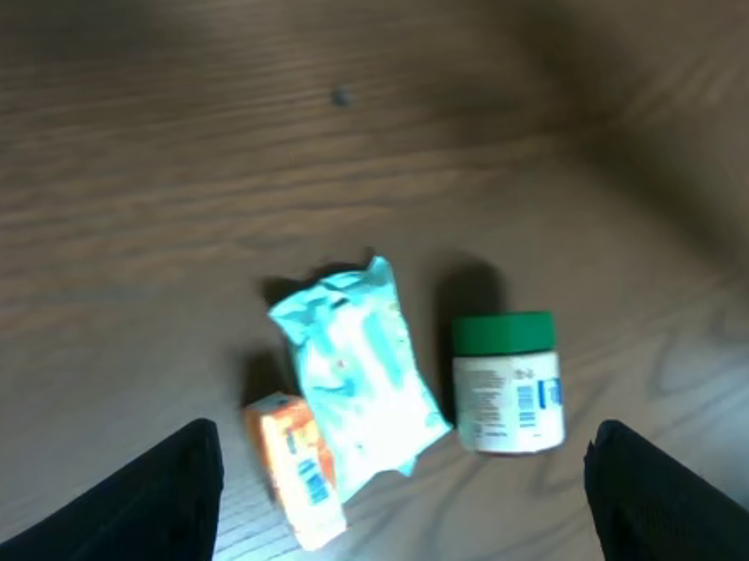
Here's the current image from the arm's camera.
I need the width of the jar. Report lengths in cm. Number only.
6.5
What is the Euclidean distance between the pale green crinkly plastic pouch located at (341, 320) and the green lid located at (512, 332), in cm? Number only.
10.2
